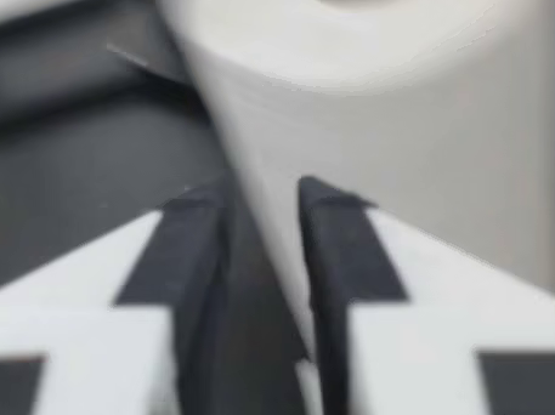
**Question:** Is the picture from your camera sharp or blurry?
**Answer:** Blurry

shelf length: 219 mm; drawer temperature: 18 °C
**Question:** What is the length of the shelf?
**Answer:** 219 mm

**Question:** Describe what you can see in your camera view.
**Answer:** Two black and white gripper fingers are in front of a large, pale, rounded object that looks like a roll, next to a dark surface.

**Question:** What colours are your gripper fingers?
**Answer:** Black and white

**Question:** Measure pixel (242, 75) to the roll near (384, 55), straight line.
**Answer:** 5.1 centimeters.

